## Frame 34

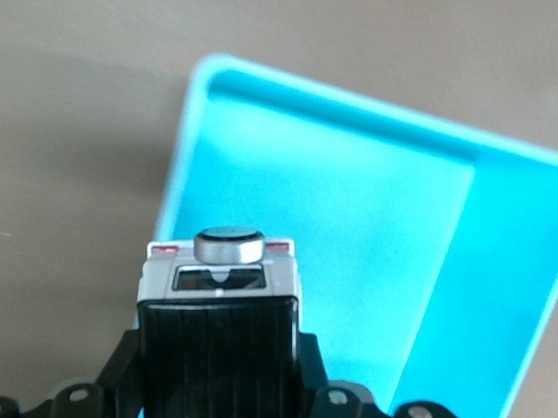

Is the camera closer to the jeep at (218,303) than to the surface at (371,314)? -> yes
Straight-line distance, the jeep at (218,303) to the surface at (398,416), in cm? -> 5.3 centimetres
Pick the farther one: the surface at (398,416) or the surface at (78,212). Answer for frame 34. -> the surface at (78,212)
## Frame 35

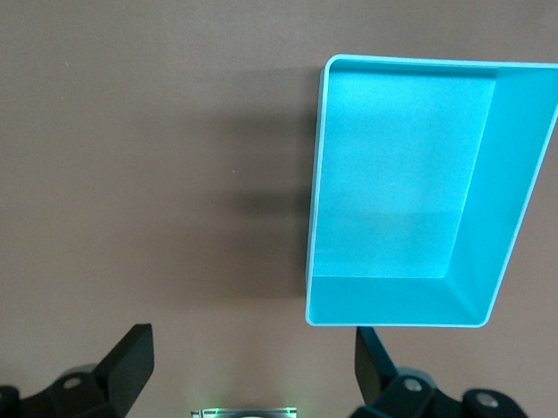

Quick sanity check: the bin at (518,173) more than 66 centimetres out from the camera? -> no
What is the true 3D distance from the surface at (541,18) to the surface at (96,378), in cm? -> 54.8 centimetres
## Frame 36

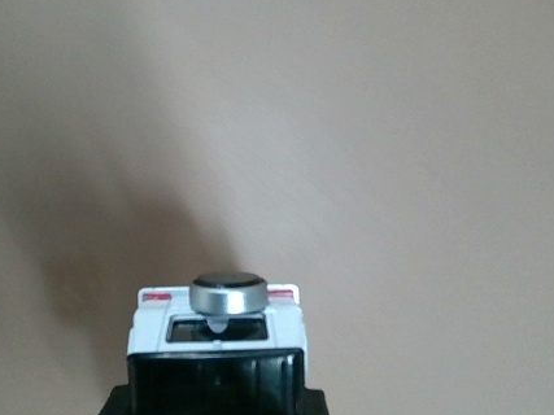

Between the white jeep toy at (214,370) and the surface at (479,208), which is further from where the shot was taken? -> the surface at (479,208)
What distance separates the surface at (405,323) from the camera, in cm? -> 24.2 centimetres
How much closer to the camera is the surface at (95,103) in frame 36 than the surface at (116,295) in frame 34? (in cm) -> 12.7 centimetres
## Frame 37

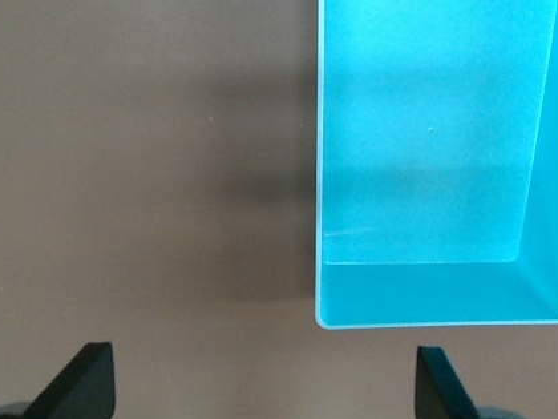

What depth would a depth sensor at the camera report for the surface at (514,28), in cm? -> 46.3 centimetres
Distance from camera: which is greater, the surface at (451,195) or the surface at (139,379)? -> the surface at (139,379)
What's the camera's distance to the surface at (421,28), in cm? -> 46.4 centimetres
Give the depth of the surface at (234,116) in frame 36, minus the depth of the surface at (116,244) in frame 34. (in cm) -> -10.6 centimetres
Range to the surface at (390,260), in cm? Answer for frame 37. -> 56.0 centimetres
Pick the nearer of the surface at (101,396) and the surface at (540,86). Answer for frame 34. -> the surface at (101,396)
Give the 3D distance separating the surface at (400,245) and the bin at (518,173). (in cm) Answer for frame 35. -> 18.2 centimetres
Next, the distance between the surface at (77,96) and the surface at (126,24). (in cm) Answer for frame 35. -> 10.8 centimetres
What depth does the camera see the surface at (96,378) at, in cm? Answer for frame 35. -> 11.3 centimetres
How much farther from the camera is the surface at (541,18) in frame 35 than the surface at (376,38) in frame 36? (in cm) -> 17.7 centimetres
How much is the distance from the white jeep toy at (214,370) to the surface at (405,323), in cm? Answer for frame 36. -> 14.3 centimetres
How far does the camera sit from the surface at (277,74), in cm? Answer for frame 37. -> 48.4 centimetres
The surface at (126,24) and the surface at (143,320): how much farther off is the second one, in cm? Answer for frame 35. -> 16.1 centimetres
